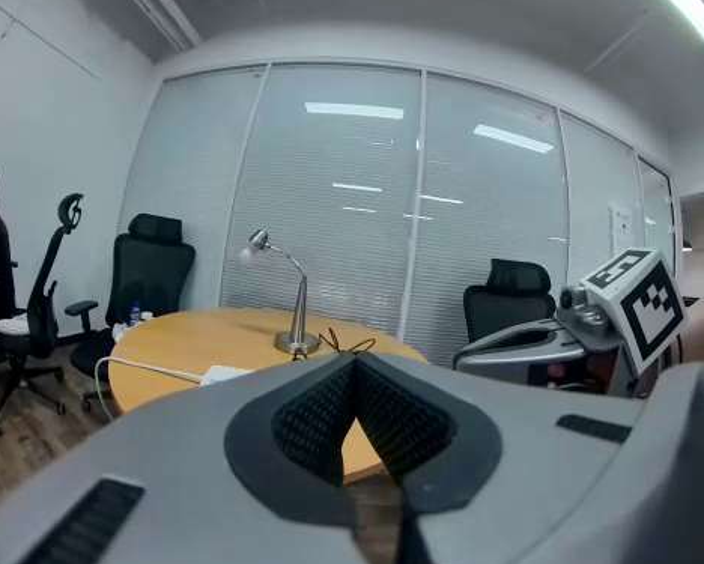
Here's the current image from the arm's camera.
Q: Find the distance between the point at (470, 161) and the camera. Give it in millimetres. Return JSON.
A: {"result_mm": 1145}
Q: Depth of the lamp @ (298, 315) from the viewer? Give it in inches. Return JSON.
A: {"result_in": 29.7}
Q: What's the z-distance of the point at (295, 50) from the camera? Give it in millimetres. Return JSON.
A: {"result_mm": 1109}
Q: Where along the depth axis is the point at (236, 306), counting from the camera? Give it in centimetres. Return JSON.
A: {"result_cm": 130.6}
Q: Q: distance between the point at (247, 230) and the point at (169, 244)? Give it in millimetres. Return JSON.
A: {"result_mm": 534}
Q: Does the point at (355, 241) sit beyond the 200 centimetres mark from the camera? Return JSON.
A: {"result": false}
